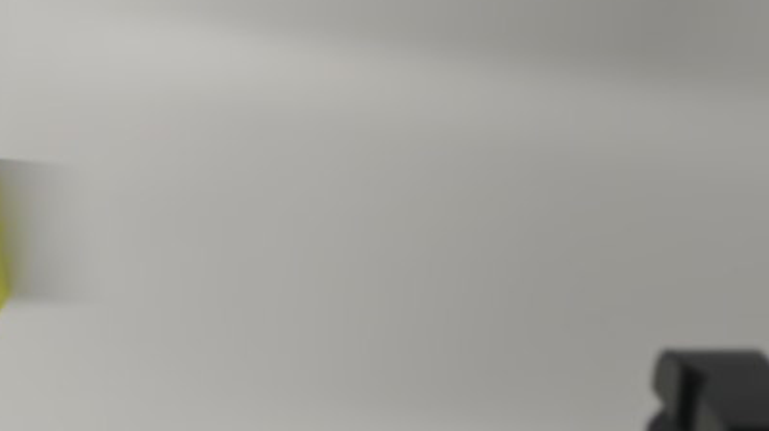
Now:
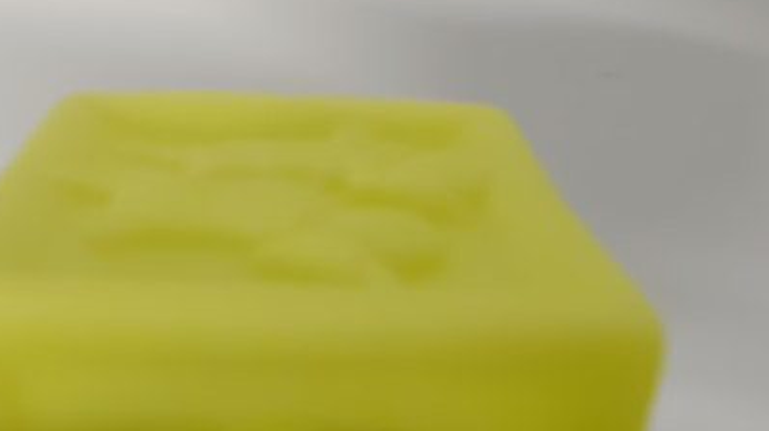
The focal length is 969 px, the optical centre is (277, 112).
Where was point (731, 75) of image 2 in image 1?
[195, 195]
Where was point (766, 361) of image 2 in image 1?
[267, 364]
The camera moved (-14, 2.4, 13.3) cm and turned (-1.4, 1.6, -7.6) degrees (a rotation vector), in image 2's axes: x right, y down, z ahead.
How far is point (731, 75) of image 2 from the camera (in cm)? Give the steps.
Same point in image 1: (195, 195)
Lens distortion: small
With the camera's turn undone = (195, 195) rotated by (1.4, -1.6, 7.6) degrees = (159, 158)
Parallax in x = 159 - 731 = -572 px
Pixels from centre = 159 - 277 = -118 px
Depth = (focal length * move right - pixels from centre * move ahead) / parallax = (969 * (-14) - (-118) * 13.3) / (-572) = (-13566 - (-1569.4)) / (-572) = -11996.6 / (-572) = 21.0 cm
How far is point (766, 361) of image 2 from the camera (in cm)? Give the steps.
Same point in image 1: (267, 364)
Lens distortion: small
With the camera's turn undone = (267, 364) rotated by (1.4, -1.6, 7.6) degrees = (209, 334)
Parallax in x = 209 - 766 = -557 px
Pixels from centre = 209 - 277 = -68 px
Depth = (focal length * move right - pixels from centre * move ahead) / parallax = (969 * (-14) - (-68) * 13.3) / (-557) = (-13566 - (-904.4)) / (-557) = -12661.6 / (-557) = 22.7 cm
